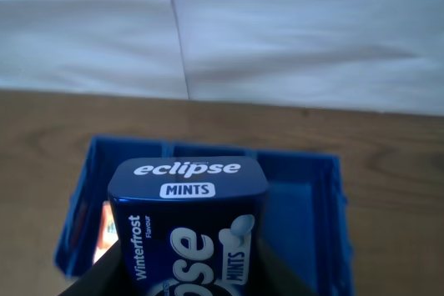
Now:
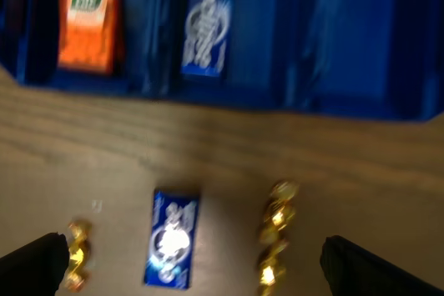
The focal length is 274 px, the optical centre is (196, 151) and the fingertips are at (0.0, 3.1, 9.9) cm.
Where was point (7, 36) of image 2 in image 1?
[67, 252]
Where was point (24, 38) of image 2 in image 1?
[76, 251]
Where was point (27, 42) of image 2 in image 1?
[77, 252]
